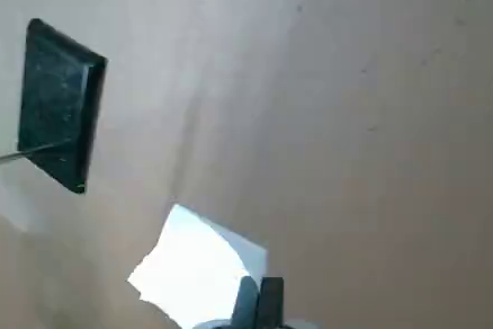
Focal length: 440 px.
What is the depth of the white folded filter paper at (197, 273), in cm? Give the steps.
Real size ~ 4.2 cm
Edges: (170, 318), (226, 228)
Size in the image = sqrt((226 - 170)**2 + (318 - 228)**2) = 106 px
Distance from the camera = focal length * real size / size in the image = 440 * 4.2 / 106 = 17.4 cm
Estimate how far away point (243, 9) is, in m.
0.435
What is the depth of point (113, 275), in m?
0.640
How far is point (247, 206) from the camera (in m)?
0.494
